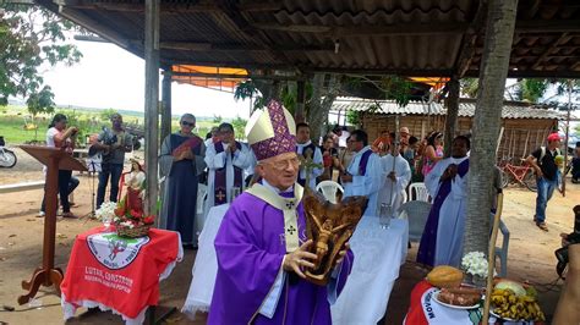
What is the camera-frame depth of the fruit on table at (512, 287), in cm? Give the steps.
Opposite edges: (495, 284), (526, 293)
Real size parallel to the image plane ~ 18.5 cm
Size in the image = sqrt((526 - 495)**2 + (293 - 284)**2) = 32 px
Focal length ~ 440 px
Depth = focal length * real size / size in the image = 440 * 18.5 / 32 = 254.4 cm
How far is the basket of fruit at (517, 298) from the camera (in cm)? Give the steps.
Opposite edges: (490, 311), (543, 311)
Real size parallel to the image plane ~ 28.1 cm
Size in the image = 543 - 490 = 53 px
Depth = focal length * real size / size in the image = 440 * 28.1 / 53 = 233.3 cm
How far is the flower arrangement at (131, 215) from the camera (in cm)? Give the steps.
Opposite edges: (114, 211), (154, 218)
Real size parallel to the image plane ~ 37.1 cm
Size in the image = sqrt((154 - 114)**2 + (218 - 211)**2) = 41 px
Depth = focal length * real size / size in the image = 440 * 37.1 / 41 = 398.1 cm
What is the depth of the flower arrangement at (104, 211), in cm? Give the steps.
Opposite edges: (94, 214), (115, 214)
Real size parallel to the image plane ~ 19.6 cm
Size in the image = 115 - 94 = 21 px
Depth = focal length * real size / size in the image = 440 * 19.6 / 21 = 410.7 cm
